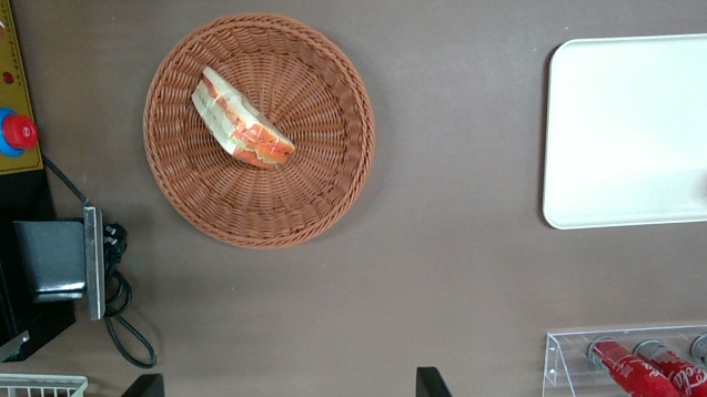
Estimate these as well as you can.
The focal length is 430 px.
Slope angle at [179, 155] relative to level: 49 deg
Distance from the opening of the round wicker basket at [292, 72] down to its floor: 4.8 cm
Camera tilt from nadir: 9 deg
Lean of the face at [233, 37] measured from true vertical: 36 deg
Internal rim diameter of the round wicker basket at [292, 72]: 27.4 cm
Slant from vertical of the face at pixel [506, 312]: 90 deg
